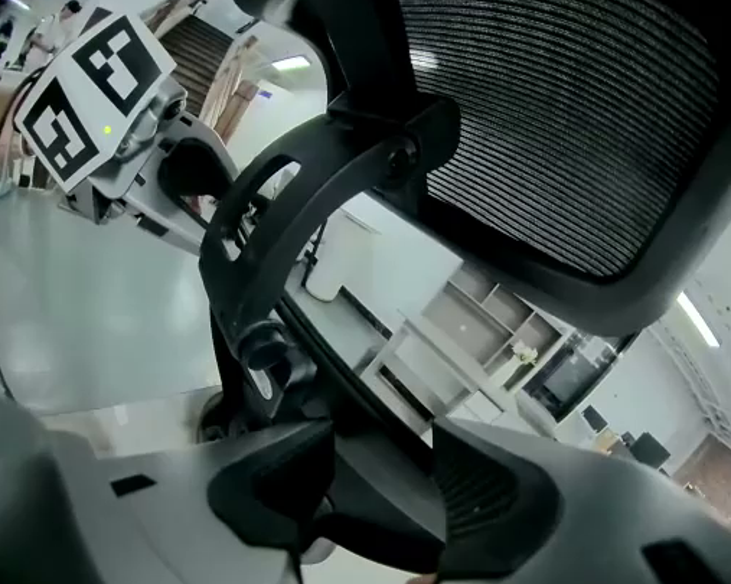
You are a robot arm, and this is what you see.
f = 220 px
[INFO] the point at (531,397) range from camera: 335.9 centimetres
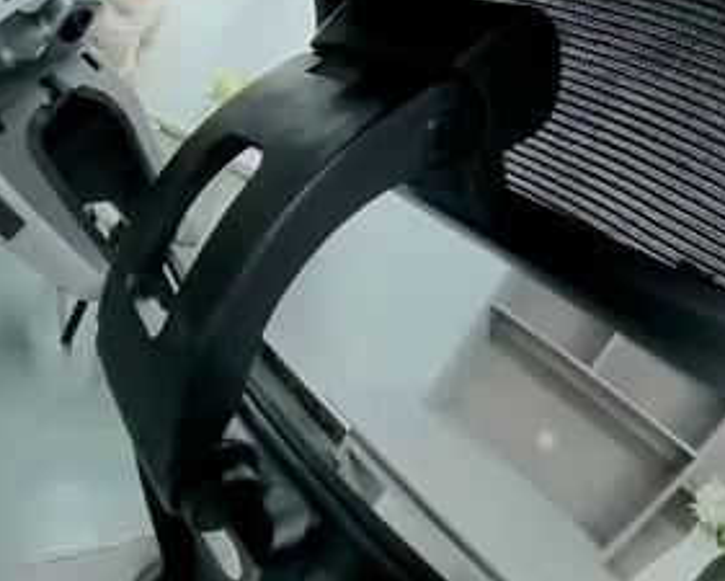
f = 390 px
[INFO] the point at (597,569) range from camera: 60.4 centimetres
